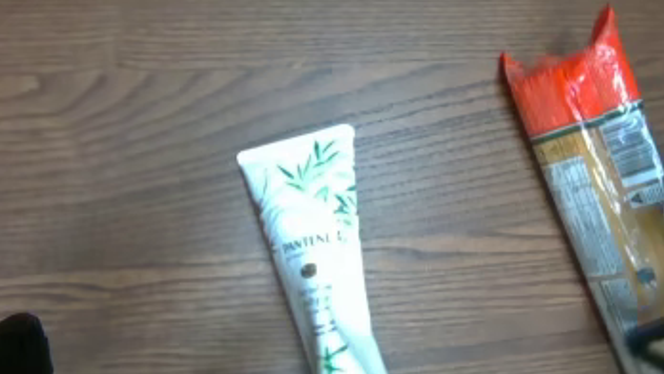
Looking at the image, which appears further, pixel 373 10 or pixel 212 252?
pixel 373 10

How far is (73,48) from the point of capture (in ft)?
1.298

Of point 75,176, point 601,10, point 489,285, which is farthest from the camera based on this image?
point 601,10

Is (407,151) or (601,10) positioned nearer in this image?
(407,151)

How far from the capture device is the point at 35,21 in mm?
394

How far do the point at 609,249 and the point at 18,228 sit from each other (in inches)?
14.65

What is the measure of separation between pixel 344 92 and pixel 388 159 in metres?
0.054

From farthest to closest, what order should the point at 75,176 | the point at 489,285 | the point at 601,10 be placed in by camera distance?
the point at 601,10
the point at 489,285
the point at 75,176

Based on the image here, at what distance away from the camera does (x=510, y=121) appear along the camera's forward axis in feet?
1.421

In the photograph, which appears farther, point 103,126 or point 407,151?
point 407,151

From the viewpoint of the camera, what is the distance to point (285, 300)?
1.312 ft

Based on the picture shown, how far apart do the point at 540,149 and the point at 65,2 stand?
32.9 cm

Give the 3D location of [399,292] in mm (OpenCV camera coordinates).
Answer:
(45, 68, 409)

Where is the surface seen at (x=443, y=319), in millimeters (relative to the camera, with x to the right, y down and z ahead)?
(74, 86, 412)

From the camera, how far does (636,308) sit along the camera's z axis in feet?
1.332

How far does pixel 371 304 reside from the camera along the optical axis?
1.331ft

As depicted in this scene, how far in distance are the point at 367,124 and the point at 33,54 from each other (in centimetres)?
21.7

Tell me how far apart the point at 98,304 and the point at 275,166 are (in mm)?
133

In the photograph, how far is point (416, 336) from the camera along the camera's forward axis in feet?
1.340

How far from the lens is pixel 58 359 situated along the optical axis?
0.377m

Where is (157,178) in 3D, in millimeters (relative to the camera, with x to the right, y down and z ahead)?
(-108, -6, 395)

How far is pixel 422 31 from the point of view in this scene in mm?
430

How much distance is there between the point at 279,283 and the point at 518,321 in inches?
6.37
